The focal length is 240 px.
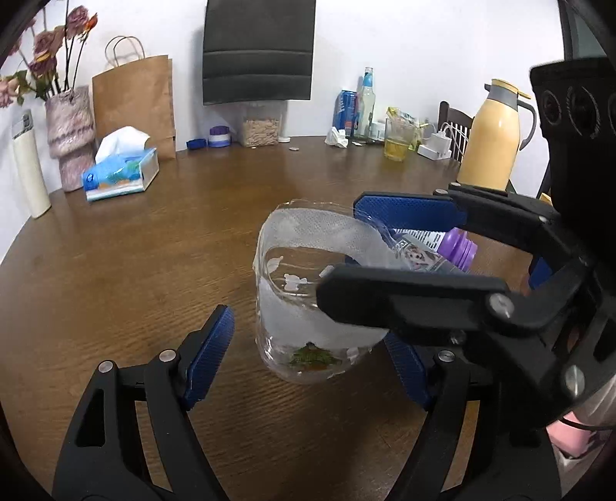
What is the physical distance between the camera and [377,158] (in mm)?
565

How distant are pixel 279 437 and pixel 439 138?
0.84 meters

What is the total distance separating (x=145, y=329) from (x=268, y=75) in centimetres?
51.4

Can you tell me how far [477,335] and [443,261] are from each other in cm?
11.9

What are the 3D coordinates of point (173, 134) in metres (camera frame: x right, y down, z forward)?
(-0.320, -0.270, 0.465)

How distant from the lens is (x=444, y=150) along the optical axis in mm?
662

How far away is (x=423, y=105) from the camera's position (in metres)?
0.81

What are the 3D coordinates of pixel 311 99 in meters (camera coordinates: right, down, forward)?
(0.017, -0.444, 0.625)

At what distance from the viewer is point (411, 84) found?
0.72 m

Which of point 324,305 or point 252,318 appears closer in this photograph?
point 324,305

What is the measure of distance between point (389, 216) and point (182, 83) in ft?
1.98

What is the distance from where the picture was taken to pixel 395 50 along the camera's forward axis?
59.7 centimetres

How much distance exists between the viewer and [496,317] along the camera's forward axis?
41 millimetres

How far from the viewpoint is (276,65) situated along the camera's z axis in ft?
1.33

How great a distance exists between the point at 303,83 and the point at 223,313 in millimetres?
537

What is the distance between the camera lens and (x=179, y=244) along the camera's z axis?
0.23 metres

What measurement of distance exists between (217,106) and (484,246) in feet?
2.16

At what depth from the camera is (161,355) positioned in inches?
2.77

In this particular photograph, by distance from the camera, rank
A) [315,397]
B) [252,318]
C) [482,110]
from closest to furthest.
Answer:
[315,397]
[252,318]
[482,110]

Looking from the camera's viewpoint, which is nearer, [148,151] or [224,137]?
[148,151]

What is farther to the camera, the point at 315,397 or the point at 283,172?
the point at 283,172

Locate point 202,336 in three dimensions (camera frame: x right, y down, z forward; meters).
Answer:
(-0.042, 0.036, 0.084)

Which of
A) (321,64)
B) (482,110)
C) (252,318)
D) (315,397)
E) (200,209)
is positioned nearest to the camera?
(315,397)
